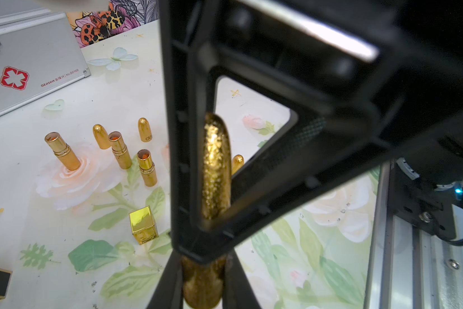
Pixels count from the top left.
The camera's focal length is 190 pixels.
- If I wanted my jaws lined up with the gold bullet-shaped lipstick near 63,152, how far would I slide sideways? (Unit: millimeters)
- Left by 193mm
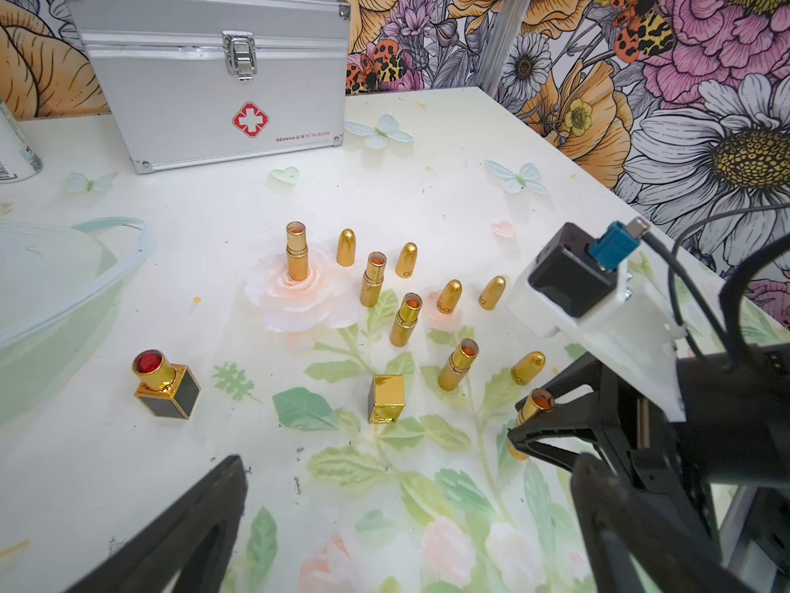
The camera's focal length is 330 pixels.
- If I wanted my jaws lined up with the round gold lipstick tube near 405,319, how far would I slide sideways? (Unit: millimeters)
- Left by 7mm
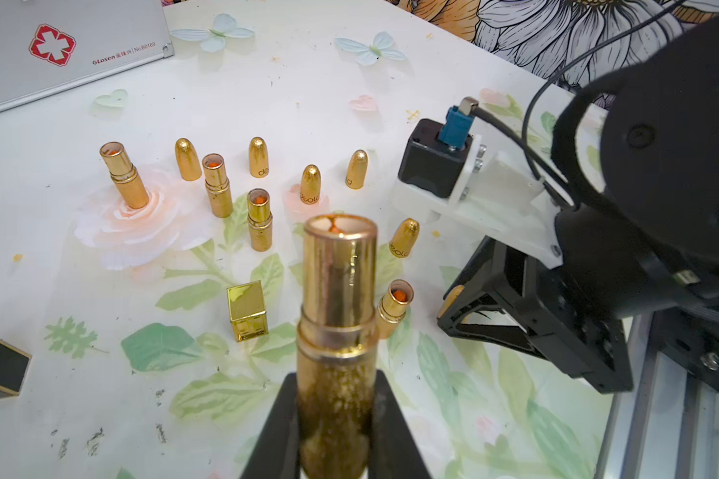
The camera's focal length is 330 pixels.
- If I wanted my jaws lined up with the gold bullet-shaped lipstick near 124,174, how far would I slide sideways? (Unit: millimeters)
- Left by 175mm
